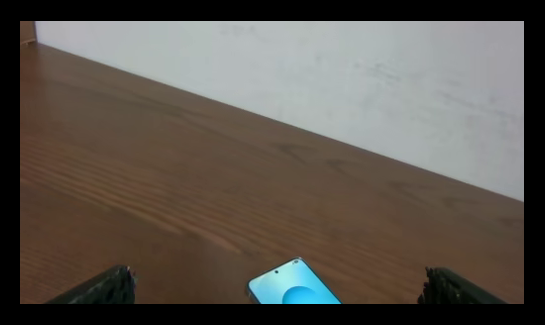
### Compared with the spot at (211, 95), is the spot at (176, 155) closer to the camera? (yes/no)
yes

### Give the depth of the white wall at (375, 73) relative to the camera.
55.4 centimetres

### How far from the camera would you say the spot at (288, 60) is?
56.6 centimetres

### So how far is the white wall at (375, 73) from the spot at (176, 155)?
35.9 centimetres

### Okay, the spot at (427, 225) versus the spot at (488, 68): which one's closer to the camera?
the spot at (427, 225)

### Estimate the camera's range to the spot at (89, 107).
47.4 centimetres

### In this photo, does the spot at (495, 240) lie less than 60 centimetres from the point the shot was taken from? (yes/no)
yes

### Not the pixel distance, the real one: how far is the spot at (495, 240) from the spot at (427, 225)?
11.7 centimetres

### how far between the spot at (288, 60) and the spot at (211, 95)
16.2 centimetres

